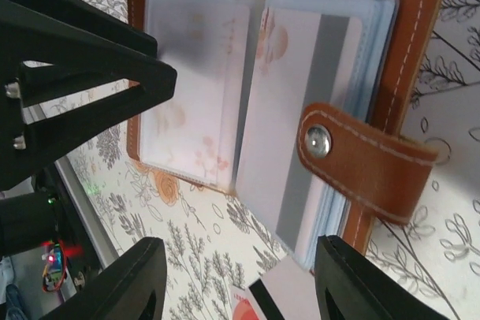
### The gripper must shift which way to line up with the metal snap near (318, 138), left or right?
right

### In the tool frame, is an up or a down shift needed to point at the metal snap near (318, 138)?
up

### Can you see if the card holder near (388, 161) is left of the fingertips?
no

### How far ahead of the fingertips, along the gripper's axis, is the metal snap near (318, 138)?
0.016 metres

